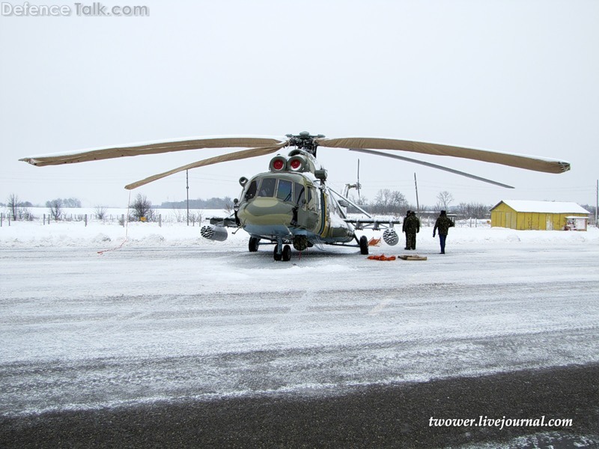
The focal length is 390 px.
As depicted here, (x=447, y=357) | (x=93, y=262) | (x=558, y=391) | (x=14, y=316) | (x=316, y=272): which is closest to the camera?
(x=558, y=391)

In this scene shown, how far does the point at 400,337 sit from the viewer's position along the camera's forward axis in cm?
425

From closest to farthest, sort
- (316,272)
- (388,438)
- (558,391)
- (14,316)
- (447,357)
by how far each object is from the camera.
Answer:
(388,438) < (558,391) < (447,357) < (14,316) < (316,272)

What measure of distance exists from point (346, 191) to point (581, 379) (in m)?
15.8

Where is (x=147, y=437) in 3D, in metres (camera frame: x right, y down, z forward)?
(-0.88, 1.24, 2.29)

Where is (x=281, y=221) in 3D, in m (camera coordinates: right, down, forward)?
(-0.46, -0.07, 9.79)

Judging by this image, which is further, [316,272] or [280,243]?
[280,243]

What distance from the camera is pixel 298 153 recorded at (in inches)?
472

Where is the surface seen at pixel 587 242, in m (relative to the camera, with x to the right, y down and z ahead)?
(16.63, 1.02, 22.78)

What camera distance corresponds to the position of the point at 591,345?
4055 mm

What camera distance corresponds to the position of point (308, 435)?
91.8 inches

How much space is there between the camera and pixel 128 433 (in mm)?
2326

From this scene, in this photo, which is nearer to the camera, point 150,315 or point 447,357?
point 447,357

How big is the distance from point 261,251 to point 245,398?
466 inches

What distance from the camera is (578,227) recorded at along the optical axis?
4266 cm

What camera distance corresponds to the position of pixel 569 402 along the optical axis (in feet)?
9.07

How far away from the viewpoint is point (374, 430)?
2.38 metres

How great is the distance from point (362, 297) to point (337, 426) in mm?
3951

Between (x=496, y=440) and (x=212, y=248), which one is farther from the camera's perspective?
(x=212, y=248)

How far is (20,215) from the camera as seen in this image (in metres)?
47.6

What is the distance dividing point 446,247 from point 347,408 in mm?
16484

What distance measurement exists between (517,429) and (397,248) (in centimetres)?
1467

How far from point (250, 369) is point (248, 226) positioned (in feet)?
22.9
